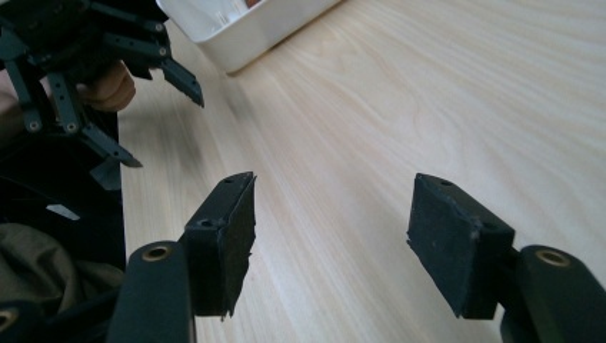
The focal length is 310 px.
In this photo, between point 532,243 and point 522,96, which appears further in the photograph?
point 522,96

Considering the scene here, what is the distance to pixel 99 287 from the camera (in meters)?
0.336

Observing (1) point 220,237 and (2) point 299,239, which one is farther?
(2) point 299,239

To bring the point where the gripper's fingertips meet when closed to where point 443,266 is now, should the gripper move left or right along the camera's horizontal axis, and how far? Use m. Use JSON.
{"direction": "right", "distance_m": 0.029}

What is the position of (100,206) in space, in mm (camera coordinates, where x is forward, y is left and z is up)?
(553, 361, -61)

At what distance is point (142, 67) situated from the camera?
9.94 inches

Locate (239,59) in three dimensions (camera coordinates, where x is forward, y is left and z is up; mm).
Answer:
(321, 65, 118)

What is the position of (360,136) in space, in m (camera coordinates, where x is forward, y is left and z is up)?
(0.223, -0.042, 0.026)

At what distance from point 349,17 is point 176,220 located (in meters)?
0.254

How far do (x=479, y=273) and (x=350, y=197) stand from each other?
129 millimetres

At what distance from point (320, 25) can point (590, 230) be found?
0.282 metres

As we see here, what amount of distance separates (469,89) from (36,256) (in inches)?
17.62

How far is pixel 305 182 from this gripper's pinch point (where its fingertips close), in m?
0.109

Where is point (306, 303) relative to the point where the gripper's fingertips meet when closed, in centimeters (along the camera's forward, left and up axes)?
(6.2, 0.6, -6.6)

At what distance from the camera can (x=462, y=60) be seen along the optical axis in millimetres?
223

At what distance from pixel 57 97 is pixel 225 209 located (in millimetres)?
219

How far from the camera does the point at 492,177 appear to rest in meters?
0.171

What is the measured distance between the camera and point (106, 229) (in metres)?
0.407

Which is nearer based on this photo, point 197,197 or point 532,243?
point 532,243

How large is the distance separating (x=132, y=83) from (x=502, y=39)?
30.8 cm

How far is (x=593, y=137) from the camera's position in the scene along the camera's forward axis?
16.1cm

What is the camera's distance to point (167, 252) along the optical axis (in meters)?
0.066

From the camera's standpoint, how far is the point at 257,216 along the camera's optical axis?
222 mm

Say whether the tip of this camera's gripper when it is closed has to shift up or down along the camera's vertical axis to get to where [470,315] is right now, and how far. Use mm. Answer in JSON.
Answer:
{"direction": "down", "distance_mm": 27}

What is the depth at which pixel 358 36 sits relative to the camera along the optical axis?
11.40 inches

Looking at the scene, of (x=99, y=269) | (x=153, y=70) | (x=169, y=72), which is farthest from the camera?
(x=153, y=70)

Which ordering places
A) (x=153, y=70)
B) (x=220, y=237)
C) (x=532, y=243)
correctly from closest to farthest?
(x=220, y=237)
(x=532, y=243)
(x=153, y=70)
